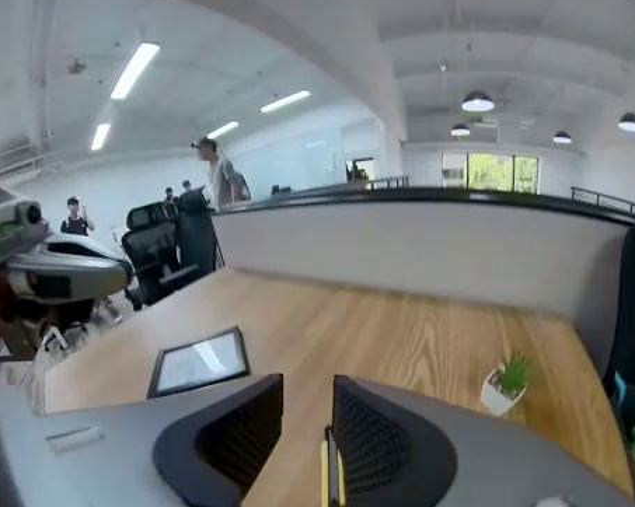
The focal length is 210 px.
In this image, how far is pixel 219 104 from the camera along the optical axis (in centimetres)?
499.4

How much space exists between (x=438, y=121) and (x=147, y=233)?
7.396m

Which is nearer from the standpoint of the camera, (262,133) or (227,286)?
(227,286)

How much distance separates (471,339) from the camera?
1.182 ft

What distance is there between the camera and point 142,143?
4668 millimetres

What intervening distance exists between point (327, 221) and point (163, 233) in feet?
5.096

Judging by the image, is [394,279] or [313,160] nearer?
[394,279]

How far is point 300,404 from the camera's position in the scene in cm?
29.0

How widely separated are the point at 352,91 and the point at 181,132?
5.875 m

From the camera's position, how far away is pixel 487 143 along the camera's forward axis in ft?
16.297

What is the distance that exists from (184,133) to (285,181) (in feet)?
12.127

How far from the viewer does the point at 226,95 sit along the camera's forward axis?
4.653m

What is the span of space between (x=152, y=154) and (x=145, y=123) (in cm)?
93.4

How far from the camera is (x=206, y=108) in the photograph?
16.503 ft

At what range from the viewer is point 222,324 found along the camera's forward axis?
52.6cm

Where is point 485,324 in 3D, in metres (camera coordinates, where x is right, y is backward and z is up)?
(0.382, -0.391, -0.150)

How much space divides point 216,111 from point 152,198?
10.417 ft

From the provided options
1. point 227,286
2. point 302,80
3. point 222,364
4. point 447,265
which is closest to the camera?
point 222,364

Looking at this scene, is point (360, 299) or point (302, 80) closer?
point (360, 299)

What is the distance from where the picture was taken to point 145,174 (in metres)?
5.065

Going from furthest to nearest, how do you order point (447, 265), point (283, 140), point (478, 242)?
point (283, 140), point (447, 265), point (478, 242)

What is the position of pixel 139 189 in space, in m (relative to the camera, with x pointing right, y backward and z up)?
(-5.087, -4.992, 1.975)

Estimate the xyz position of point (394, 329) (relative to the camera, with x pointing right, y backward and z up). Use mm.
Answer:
(170, -431, -165)
